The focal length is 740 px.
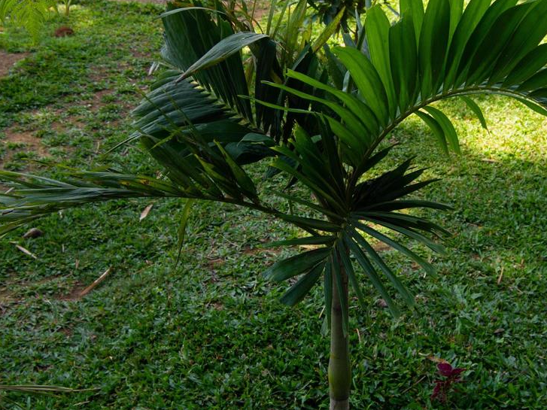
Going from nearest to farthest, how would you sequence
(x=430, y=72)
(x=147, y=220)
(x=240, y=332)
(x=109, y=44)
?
(x=430, y=72)
(x=240, y=332)
(x=147, y=220)
(x=109, y=44)

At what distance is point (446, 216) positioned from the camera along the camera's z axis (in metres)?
3.51

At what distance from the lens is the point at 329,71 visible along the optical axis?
1.75 metres

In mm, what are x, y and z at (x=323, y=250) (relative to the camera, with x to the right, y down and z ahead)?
(108, 98, 1593)

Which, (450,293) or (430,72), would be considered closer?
(430,72)

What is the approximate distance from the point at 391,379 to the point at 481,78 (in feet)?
4.40

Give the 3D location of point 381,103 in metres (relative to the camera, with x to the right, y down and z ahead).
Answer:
(0.22, -0.21, 1.53)

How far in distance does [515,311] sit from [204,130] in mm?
1635

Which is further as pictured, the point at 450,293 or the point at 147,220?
the point at 147,220

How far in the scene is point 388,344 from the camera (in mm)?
2699

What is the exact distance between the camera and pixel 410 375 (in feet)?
8.39

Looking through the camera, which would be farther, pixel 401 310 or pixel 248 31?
pixel 401 310

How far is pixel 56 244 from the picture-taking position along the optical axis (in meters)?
3.42

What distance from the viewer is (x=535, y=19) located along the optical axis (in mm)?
1406

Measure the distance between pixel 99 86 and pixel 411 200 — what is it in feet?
11.8

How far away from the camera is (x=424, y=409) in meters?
2.40

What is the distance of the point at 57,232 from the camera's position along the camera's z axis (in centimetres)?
350

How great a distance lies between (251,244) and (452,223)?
3.11ft

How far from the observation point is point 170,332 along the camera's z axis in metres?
2.81

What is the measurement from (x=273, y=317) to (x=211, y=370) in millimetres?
361

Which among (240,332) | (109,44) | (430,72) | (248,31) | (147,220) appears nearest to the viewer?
(430,72)

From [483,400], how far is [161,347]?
1.15 meters

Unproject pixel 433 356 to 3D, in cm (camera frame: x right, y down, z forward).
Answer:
(57, 54, 264)
